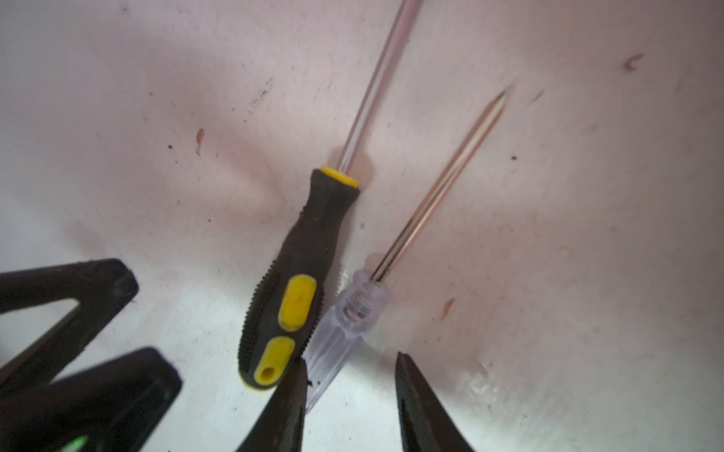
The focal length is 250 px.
**Question:** Which of the spot at <201, 69> and the spot at <55, 374> is at the front, depth-wise?
**Answer:** the spot at <55, 374>

**Question:** What's the depth to the spot at <410, 33>? In centimetres, please.
**Answer:** 8.4 centimetres

**Question:** From the camera, how far is the spot at <534, 289>? In centimetres, please.
**Answer:** 8.6 centimetres

**Question:** Distance of the spot at <201, 69> relative to the spot at <292, 235>? In centimetres, please.
**Answer:** 7.8 centimetres

**Question:** Estimate the true distance between the spot at <534, 289> and the spot at <410, 33>. In centimetres, please.
**Answer:** 9.1 centimetres

